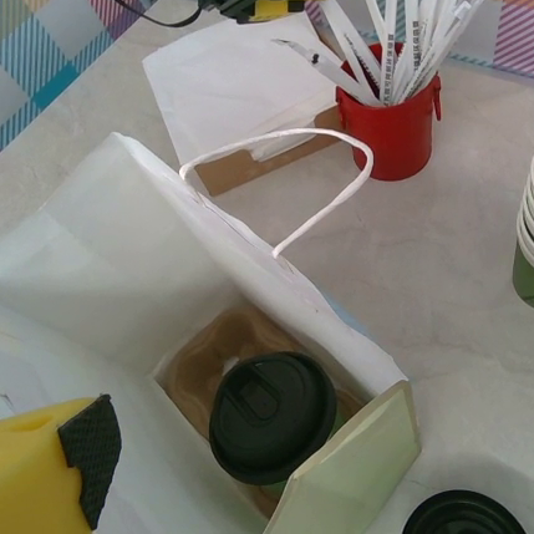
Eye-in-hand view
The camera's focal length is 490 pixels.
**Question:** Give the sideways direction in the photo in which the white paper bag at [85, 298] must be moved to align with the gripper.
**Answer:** right

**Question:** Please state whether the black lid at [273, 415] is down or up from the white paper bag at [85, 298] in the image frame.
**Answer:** down

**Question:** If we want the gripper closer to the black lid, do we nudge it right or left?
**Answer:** left

